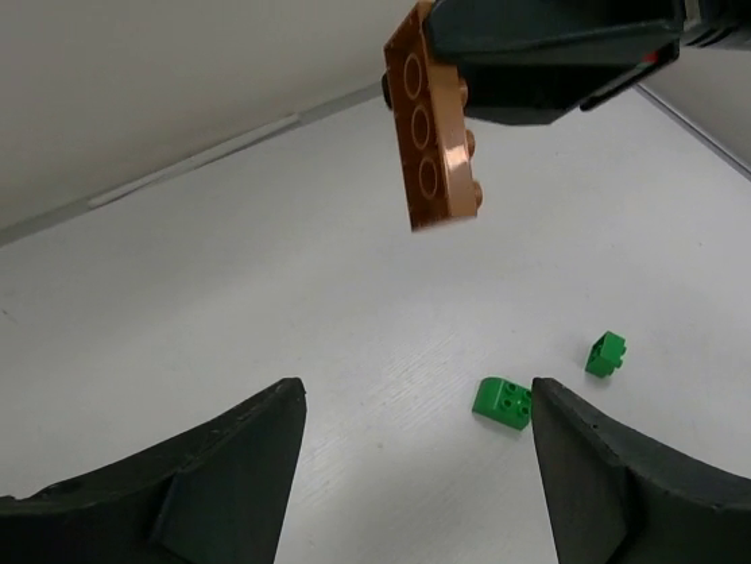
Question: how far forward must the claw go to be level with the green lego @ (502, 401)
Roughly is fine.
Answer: 15 cm or so.

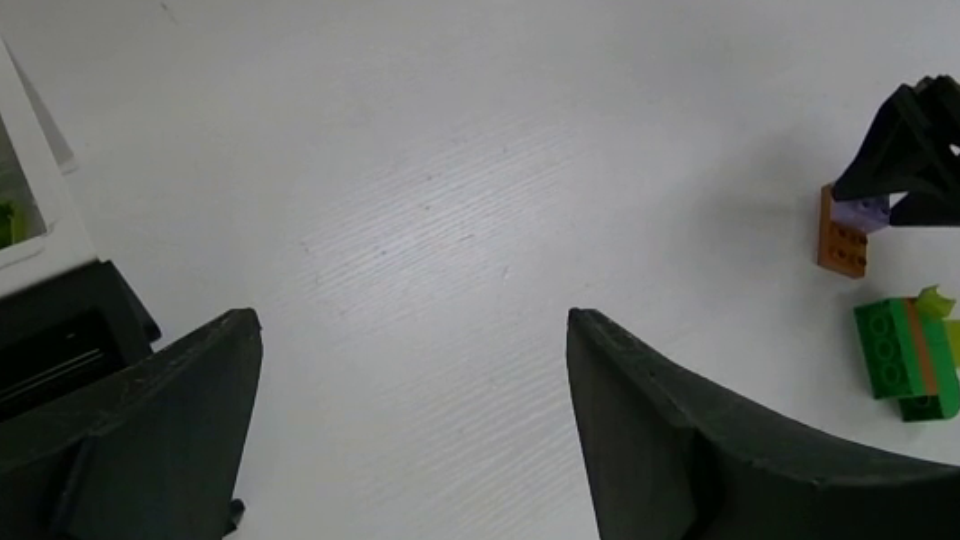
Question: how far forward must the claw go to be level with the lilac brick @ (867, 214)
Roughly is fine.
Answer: 23 cm or so.

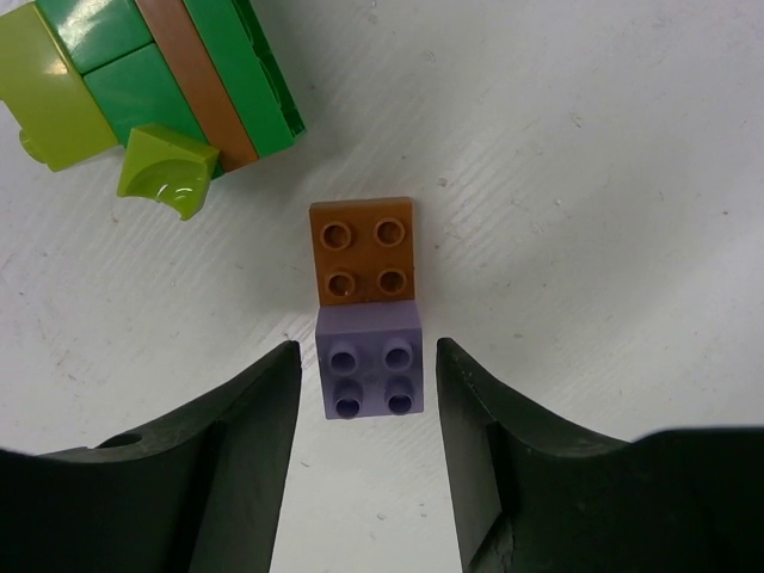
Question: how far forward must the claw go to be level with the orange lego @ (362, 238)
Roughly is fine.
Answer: 3 cm or so.

